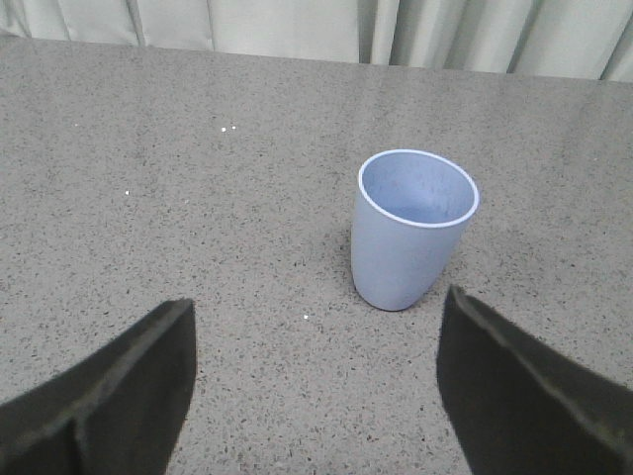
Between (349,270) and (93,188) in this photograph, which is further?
(93,188)

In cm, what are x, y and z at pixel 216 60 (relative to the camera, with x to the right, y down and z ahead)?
(-13.1, -20.0, 63.1)

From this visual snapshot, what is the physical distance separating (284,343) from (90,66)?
17.46 inches

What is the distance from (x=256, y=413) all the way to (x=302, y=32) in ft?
1.615

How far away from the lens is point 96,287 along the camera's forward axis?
35.8 centimetres

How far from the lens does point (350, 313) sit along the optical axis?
36.3cm

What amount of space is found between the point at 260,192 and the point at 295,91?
0.195 metres

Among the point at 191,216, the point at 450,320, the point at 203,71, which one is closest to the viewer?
the point at 450,320

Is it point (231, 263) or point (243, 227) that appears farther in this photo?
point (243, 227)

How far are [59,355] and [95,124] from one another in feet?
0.890

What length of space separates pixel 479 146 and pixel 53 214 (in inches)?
16.95

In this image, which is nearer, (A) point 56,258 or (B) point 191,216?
(A) point 56,258

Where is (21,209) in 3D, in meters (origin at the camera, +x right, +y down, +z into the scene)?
(-0.247, -0.005, 0.408)

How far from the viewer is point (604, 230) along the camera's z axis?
461 mm

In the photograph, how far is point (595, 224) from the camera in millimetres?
466

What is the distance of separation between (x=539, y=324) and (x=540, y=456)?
1.079 feet

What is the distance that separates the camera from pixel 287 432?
29.5cm

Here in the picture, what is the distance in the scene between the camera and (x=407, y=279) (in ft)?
1.077

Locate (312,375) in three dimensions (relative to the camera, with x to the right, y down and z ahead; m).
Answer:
(-0.004, 0.106, 0.323)

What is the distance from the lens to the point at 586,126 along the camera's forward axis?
0.601 meters

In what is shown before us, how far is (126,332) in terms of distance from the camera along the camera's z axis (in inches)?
3.60

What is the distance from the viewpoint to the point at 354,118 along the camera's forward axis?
565 millimetres

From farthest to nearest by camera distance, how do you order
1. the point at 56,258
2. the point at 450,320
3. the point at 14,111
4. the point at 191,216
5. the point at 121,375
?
the point at 14,111 → the point at 191,216 → the point at 56,258 → the point at 450,320 → the point at 121,375
